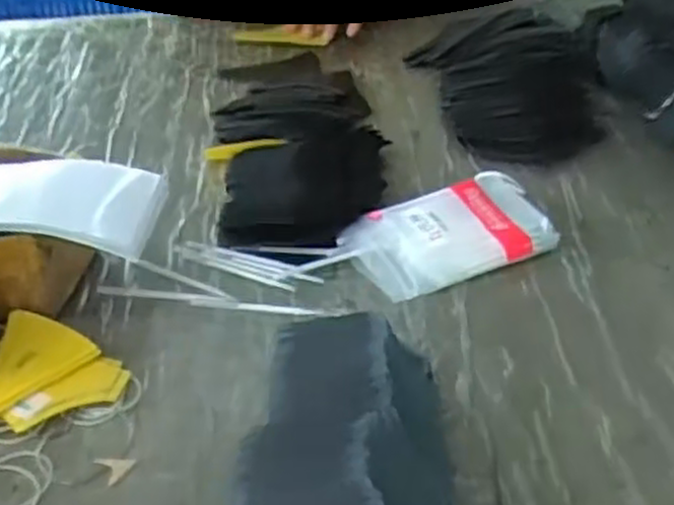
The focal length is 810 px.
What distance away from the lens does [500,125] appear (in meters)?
0.861

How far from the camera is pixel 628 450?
53.2 centimetres

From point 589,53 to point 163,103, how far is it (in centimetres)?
48.4

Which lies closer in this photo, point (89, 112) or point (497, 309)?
point (497, 309)

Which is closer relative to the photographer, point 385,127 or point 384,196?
point 384,196

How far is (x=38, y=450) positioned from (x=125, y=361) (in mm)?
94

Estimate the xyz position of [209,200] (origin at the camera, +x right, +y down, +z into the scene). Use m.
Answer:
(-0.122, -0.050, 0.766)

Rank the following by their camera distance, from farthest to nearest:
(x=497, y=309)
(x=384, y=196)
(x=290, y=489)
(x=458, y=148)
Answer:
1. (x=458, y=148)
2. (x=384, y=196)
3. (x=497, y=309)
4. (x=290, y=489)

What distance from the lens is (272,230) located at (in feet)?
2.335

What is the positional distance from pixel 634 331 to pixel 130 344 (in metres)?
0.385

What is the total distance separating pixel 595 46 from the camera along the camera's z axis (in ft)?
3.038

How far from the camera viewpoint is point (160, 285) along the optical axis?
2.204 feet

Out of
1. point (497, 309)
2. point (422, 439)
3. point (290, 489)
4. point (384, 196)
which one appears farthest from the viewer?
point (384, 196)

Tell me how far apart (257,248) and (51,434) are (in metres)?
0.240

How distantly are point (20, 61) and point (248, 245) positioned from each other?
1.646 ft

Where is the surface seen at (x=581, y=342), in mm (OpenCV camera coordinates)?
(182, 67, 614)

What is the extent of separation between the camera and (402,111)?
2.919ft

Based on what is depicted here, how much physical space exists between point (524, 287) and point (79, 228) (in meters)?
0.355

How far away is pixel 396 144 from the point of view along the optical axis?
840 mm

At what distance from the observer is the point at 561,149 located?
83.5 centimetres

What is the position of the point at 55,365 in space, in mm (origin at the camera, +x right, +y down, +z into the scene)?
(-206, 83, 581)

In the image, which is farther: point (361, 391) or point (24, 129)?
point (24, 129)

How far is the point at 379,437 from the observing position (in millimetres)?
467
